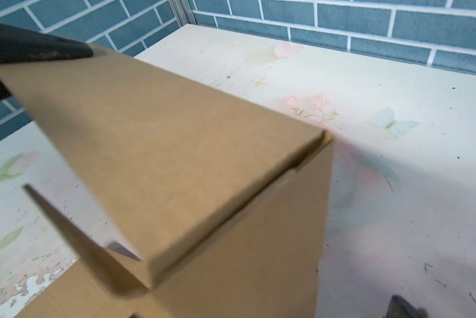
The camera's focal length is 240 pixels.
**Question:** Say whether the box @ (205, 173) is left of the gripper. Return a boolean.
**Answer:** True

